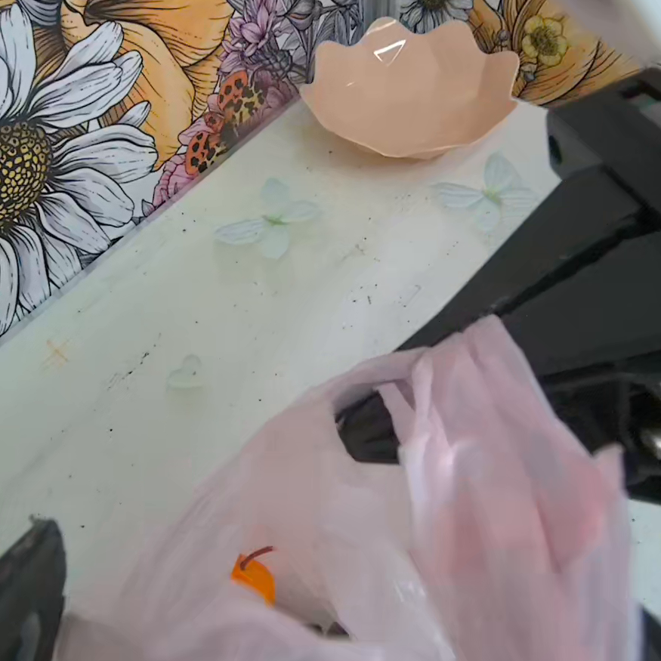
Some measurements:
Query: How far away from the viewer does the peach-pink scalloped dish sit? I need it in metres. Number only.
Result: 0.665
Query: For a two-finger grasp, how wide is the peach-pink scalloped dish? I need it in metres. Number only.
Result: 0.235
